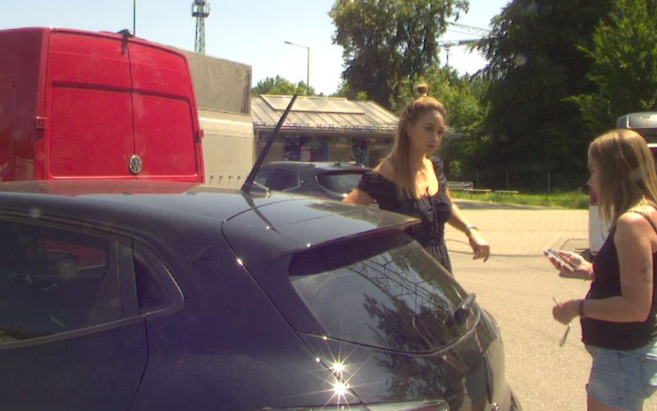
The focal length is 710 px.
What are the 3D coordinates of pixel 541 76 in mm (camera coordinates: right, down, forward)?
(14438, -8580, 50233)

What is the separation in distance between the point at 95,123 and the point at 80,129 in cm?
13

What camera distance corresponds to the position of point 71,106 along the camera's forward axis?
193 inches

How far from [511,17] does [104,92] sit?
50.5 meters

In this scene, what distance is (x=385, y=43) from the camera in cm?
6475

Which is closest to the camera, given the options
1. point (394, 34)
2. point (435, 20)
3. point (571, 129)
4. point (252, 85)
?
point (252, 85)

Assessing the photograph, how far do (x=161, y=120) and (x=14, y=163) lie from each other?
129 cm

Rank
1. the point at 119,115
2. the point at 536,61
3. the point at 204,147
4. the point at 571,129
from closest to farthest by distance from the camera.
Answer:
the point at 119,115 < the point at 204,147 < the point at 571,129 < the point at 536,61

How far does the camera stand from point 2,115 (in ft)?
16.0

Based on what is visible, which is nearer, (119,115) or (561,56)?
(119,115)

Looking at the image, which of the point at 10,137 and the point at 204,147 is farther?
the point at 204,147

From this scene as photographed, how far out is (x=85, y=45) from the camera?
5.01 m

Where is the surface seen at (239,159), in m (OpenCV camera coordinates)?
(-1.19, -0.58, 9.18)

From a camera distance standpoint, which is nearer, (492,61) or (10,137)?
(10,137)

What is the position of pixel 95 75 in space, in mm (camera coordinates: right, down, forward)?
(-1730, -919, 5067)

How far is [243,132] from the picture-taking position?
928 cm

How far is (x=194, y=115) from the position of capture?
6.06 metres

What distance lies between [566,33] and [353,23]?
17777mm

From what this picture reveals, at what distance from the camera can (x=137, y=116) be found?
17.8 feet

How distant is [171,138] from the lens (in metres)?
5.76

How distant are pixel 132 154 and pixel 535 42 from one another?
49.1m

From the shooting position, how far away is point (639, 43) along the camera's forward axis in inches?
1278

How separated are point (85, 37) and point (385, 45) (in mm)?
62162
